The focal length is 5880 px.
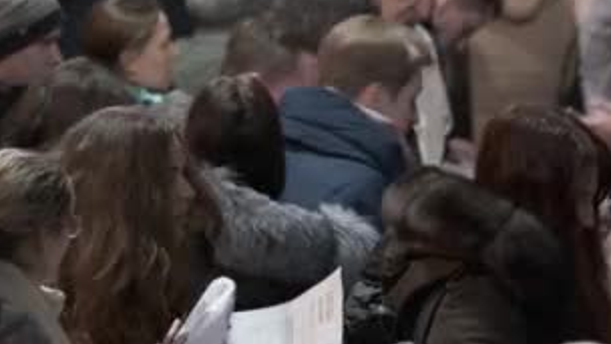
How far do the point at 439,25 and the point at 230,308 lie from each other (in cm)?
718

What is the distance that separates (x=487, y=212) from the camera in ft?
43.3

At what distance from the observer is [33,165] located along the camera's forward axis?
41.5ft

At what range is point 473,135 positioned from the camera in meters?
20.9

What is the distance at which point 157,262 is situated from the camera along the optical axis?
13.5 m

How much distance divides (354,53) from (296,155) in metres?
0.63

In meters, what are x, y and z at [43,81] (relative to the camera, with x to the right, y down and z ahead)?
(-0.71, -0.25, 15.96)

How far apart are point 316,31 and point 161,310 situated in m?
3.87

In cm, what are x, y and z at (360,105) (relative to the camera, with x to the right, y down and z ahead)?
(15, -18, 1637)

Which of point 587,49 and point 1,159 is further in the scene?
point 587,49

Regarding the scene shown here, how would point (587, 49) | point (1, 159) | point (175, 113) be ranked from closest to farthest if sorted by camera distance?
1. point (1, 159)
2. point (175, 113)
3. point (587, 49)

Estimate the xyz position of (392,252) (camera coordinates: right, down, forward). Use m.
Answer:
(0.20, 0.18, 13.38)

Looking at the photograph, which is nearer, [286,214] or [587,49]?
[286,214]

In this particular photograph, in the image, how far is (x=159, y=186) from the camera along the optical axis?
1357cm

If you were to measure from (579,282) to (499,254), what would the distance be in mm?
450

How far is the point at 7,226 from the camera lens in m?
12.5

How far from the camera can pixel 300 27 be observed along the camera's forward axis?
17.3 meters

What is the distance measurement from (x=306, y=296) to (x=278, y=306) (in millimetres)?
129

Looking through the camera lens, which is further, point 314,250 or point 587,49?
point 587,49

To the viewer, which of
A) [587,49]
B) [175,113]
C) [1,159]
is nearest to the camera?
[1,159]

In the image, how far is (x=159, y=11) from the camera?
1798cm

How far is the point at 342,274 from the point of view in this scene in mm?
14701

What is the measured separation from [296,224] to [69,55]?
7.37 meters
